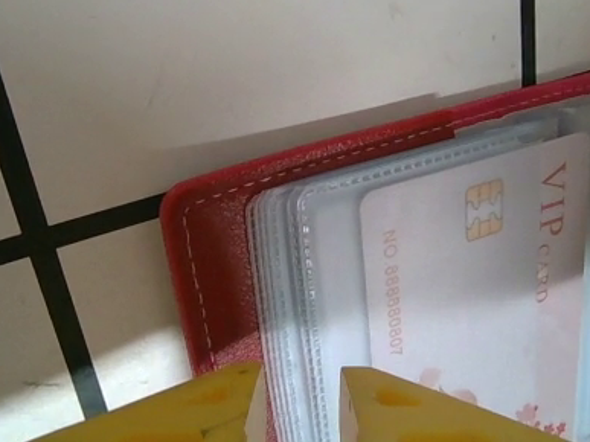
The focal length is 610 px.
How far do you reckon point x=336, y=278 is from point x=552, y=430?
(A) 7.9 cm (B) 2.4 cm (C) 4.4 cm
(A)
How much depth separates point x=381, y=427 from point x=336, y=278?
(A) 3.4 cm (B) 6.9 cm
(A)
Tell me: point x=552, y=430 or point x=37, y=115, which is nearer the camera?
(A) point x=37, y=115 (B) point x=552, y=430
(A)
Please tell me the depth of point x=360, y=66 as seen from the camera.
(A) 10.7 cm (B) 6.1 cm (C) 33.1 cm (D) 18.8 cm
(A)
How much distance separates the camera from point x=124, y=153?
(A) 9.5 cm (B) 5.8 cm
(A)
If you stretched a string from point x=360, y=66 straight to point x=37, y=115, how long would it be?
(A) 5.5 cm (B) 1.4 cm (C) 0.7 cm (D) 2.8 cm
(A)
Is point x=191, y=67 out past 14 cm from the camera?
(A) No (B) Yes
(A)
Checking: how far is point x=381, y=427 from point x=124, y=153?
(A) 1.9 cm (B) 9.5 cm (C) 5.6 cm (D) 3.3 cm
(C)
